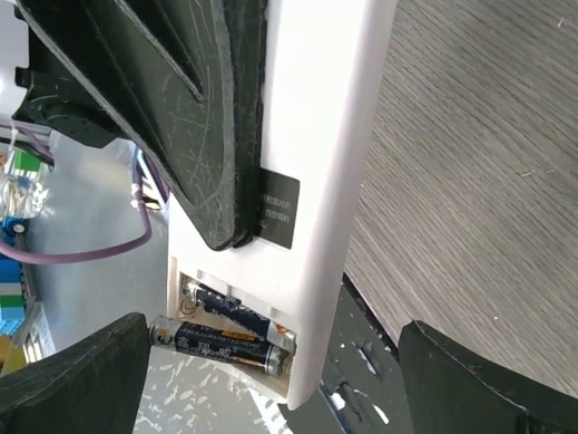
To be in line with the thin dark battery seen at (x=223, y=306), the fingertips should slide 1.4 cm to the left.
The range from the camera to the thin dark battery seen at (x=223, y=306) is 13.9 cm.
